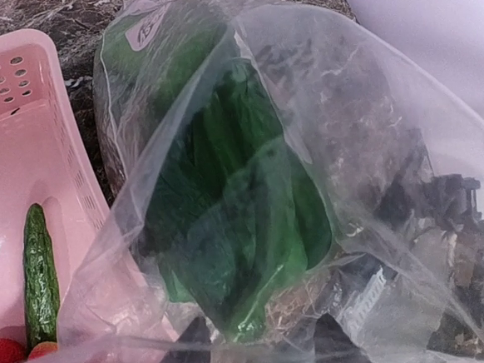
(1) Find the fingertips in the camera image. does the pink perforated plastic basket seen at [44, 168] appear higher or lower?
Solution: Higher.
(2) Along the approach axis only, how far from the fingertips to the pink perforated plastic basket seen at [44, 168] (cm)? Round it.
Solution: 10 centimetres.
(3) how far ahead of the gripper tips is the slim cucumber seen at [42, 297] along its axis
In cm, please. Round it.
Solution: 3 centimetres.
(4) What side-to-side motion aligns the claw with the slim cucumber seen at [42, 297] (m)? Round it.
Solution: 0.14 metres left.
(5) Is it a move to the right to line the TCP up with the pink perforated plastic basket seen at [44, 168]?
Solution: Nope.
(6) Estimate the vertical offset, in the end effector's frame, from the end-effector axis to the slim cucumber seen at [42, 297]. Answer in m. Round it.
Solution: 0.04 metres down.
